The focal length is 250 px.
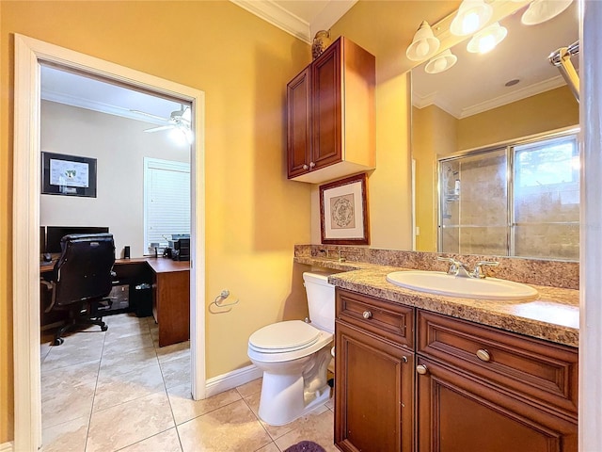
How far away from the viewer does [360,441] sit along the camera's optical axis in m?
1.10

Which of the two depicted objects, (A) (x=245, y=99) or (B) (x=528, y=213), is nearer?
(B) (x=528, y=213)

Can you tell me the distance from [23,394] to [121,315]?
2271 mm

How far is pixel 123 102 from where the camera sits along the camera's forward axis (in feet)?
10.4

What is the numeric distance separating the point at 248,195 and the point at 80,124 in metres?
2.94

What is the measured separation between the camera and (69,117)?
122 inches

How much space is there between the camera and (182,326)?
8.07 feet

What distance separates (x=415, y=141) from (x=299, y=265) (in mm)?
1290

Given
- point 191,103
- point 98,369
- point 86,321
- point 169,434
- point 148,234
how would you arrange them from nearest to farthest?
1. point 169,434
2. point 191,103
3. point 98,369
4. point 86,321
5. point 148,234

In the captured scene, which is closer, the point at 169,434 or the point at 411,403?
the point at 411,403

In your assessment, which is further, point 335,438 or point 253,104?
point 253,104

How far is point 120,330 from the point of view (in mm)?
2744

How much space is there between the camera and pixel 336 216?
1975 mm

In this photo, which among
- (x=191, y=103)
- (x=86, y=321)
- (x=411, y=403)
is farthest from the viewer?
(x=86, y=321)

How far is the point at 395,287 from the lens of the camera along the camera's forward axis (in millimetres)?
1001

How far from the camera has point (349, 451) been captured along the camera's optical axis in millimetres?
1145

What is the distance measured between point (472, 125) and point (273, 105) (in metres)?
1.41

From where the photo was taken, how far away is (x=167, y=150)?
3836 millimetres

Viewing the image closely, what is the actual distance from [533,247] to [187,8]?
7.79ft

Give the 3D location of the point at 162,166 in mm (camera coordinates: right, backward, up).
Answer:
(-2131, -3793, 917)

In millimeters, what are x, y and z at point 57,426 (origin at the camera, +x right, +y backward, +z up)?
(-1394, -1416, -1146)

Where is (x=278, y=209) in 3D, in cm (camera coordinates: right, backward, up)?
(-18, -204, 14)

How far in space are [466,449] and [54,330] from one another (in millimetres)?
3771
